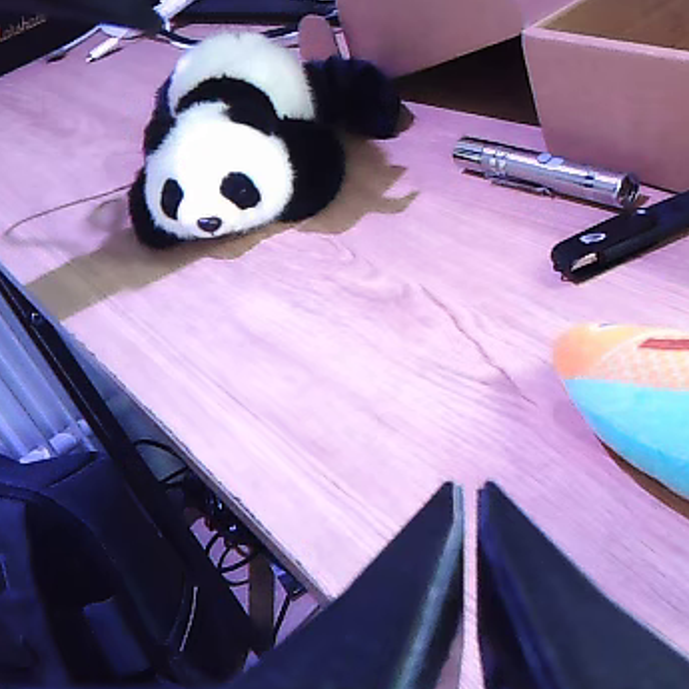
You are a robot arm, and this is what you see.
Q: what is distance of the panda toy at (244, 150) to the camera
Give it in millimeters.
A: 466 mm.
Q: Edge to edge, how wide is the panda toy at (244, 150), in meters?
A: 0.115 m.
